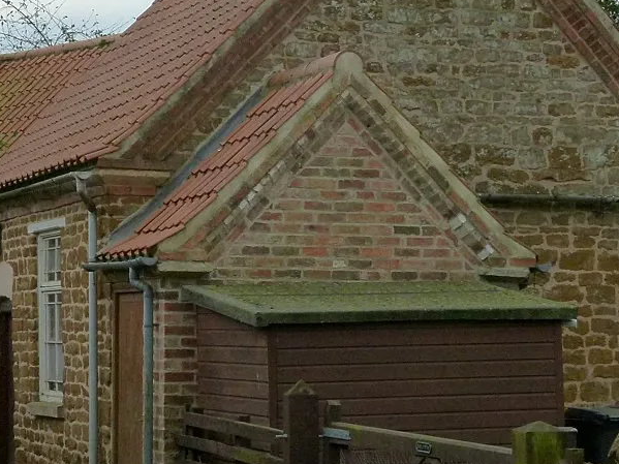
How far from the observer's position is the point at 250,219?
1305cm

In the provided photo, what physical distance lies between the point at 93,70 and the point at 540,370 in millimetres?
8847

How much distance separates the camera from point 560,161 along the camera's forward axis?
16.7 metres

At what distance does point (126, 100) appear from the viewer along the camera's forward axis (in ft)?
53.0

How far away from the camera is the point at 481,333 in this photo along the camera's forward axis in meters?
12.5

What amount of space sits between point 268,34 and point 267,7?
275 millimetres

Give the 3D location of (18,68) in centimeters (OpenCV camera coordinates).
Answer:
(-540, -303, 2739)

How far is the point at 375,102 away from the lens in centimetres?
1343

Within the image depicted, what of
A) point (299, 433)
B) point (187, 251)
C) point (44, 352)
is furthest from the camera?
point (44, 352)

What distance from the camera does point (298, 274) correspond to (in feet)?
43.4

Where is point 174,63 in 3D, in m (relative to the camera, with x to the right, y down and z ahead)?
(-1.46, -1.81, 15.94)

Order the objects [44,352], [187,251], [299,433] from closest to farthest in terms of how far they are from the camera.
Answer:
[299,433], [187,251], [44,352]

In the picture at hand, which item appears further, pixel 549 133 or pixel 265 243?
pixel 549 133

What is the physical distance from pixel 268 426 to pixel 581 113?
6800 mm

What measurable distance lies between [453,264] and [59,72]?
41.3 ft

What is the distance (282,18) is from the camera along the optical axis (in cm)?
1542

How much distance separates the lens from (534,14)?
16773 mm

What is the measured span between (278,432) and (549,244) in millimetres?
6405

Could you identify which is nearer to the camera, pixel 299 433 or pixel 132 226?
pixel 299 433

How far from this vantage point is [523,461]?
26.2 feet

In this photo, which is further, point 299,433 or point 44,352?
point 44,352

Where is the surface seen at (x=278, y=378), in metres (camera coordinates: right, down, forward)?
(-0.25, 1.16, 11.78)

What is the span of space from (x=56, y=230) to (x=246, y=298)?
415 cm
